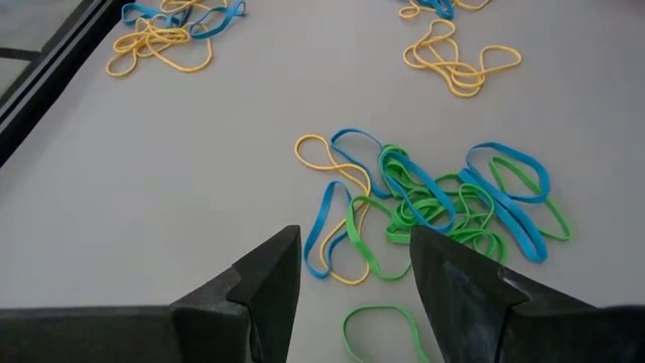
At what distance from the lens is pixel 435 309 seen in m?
0.087

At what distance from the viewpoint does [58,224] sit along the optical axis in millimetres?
254

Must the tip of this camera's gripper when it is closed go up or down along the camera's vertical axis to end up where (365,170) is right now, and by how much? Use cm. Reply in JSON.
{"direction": "up", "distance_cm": 3.0}

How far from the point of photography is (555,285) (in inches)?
8.59

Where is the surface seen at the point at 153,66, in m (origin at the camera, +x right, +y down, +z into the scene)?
(-0.181, -0.124, 0.341)

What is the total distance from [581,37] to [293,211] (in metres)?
0.354

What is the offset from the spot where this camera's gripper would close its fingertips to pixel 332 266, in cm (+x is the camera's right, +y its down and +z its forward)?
(-0.5, 3.9, 12.1)

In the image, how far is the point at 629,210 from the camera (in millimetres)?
244

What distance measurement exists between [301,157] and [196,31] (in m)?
0.214

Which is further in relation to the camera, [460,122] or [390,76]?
[390,76]

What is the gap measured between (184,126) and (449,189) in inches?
9.37

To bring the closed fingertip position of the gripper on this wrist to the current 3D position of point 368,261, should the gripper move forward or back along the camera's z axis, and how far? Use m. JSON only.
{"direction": "forward", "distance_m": 0.119}

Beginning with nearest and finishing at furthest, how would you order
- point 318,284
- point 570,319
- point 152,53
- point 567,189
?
point 570,319, point 318,284, point 567,189, point 152,53

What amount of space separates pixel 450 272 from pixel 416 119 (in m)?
0.236

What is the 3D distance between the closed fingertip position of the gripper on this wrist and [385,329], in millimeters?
127

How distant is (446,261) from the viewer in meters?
0.079

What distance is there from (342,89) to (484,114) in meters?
0.133

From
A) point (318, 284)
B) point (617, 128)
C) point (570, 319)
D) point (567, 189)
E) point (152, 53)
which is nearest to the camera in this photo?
point (570, 319)

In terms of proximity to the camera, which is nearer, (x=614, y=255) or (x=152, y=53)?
(x=614, y=255)

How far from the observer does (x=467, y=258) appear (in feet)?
0.258

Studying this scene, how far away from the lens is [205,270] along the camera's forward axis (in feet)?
0.760

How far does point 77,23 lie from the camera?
0.353m

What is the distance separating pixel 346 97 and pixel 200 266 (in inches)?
7.68

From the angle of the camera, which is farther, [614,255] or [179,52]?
[179,52]

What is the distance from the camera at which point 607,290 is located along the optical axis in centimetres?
21.5

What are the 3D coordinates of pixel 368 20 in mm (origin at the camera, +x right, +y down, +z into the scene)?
(48, -184, 367)

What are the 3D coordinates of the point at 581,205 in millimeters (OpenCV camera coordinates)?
(195, 16, 247)
